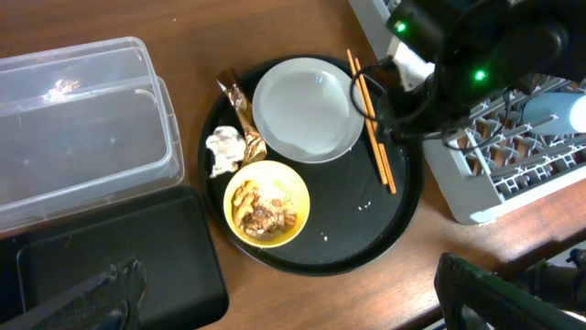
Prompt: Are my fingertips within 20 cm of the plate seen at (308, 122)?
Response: Nope

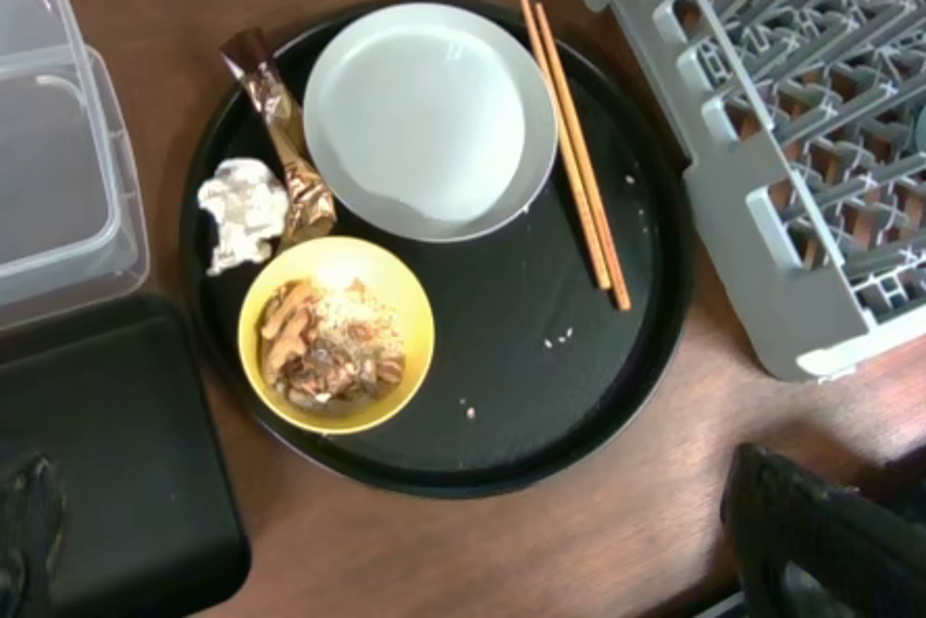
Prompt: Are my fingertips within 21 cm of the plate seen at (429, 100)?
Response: Nope

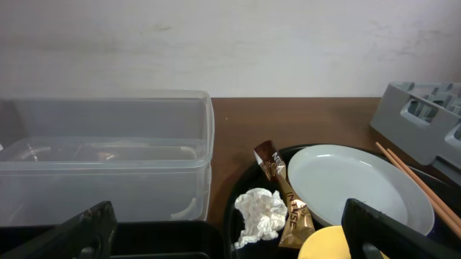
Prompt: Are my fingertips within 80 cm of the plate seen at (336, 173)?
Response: Yep

